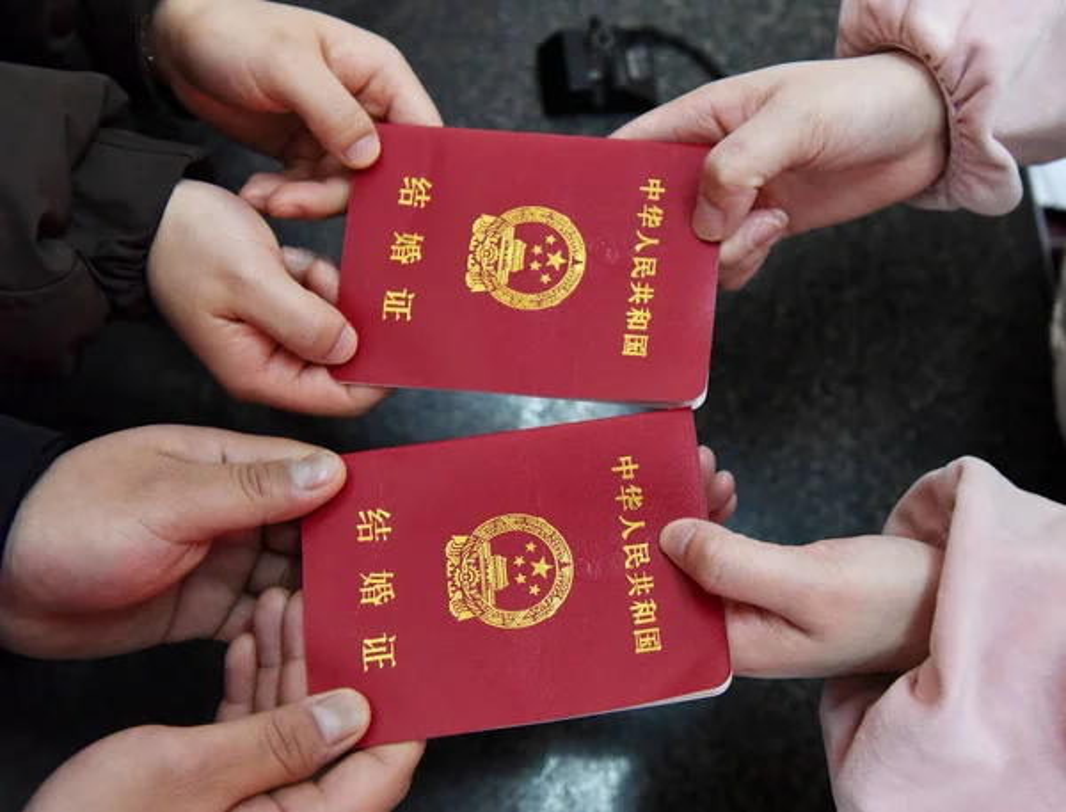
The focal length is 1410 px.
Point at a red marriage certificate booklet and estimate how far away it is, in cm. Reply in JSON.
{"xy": [514, 580], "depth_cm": 42.5}
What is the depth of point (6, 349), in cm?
44.5
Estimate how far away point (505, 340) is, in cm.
44.3
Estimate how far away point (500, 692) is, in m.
0.417
